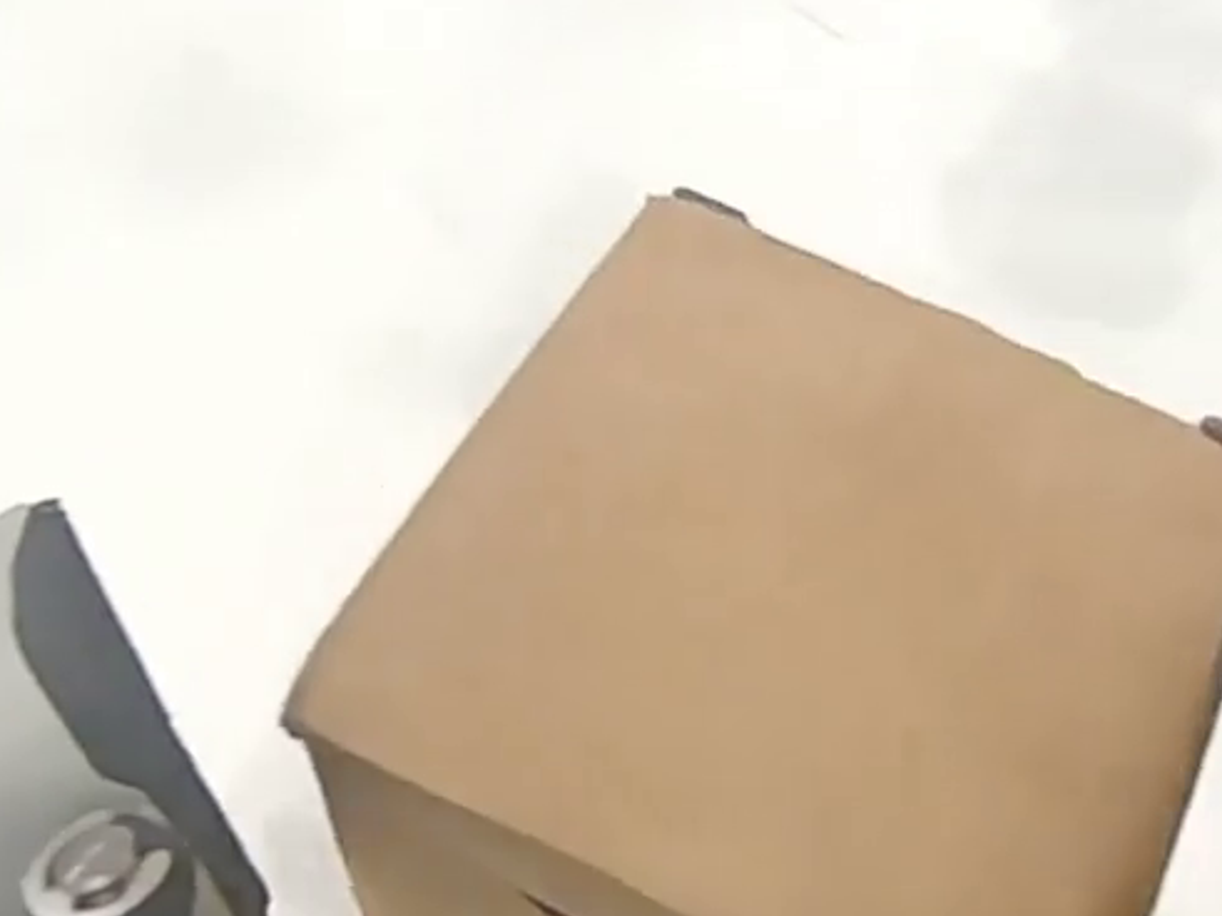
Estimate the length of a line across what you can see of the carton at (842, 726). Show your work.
True span ≈ 7.5 cm
Opposite edges: (396, 533), (1166, 867)
Span in pixels = √((1166 - 396)² + (867 - 533)²) = 839 px
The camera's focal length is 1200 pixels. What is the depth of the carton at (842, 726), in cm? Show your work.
Distance = focal length × true span / span in pixels = 1200 × 7.5 / 839 = 10.7 cm
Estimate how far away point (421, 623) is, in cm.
10.4
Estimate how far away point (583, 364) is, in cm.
12.4
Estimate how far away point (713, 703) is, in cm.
10.3
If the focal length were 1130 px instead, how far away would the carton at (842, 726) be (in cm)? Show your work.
Distance = focal length × true span / span in pixels = 1130 × 7.5 / 839 = 10.1 cm
